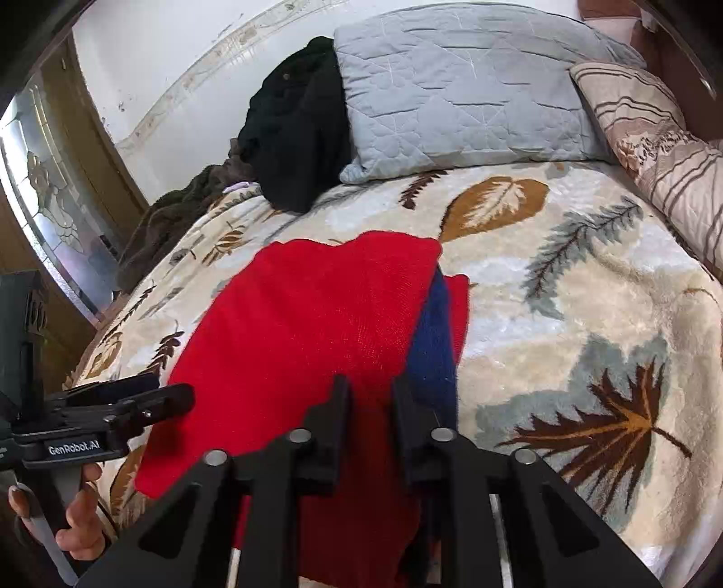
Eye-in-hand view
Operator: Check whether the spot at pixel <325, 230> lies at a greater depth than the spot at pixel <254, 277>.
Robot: Yes
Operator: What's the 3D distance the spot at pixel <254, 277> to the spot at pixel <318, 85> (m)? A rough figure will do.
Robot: ~0.43 m
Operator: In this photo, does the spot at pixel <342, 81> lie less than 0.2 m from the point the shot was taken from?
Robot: No
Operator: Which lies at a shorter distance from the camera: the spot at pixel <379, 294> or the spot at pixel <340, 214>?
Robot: The spot at pixel <379, 294>
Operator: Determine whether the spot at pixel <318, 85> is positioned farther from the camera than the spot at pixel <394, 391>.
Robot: Yes
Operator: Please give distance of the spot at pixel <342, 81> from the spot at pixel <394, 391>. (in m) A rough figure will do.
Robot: ~0.53 m
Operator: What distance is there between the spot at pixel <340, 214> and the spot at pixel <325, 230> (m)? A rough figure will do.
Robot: ~0.04 m
